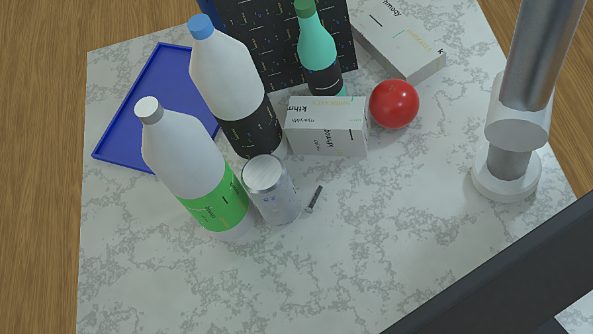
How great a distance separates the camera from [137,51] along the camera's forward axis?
114.2 cm

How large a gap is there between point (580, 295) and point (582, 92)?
3.790 ft

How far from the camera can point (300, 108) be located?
87.5 centimetres

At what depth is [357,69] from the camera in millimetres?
994

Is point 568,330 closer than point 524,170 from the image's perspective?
Yes

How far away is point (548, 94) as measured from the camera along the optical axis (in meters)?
0.623

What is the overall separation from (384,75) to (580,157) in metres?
0.785

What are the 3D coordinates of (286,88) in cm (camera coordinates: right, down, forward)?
(-1.9, -14.5, 100.8)

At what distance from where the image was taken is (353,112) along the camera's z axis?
33.44 inches

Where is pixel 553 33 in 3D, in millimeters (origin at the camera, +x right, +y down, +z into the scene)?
(248, -129, 528)

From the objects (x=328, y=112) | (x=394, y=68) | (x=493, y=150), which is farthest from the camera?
(x=394, y=68)

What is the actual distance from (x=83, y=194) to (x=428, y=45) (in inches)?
26.23

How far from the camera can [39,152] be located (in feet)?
6.181

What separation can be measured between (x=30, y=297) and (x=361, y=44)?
4.072 feet

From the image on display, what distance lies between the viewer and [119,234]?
930mm

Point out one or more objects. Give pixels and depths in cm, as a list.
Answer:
- bottle (318,53): 83.6 cm
- box (398,44): 95.4 cm

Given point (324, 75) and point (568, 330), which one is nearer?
point (568, 330)

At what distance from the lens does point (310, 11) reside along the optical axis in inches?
30.68
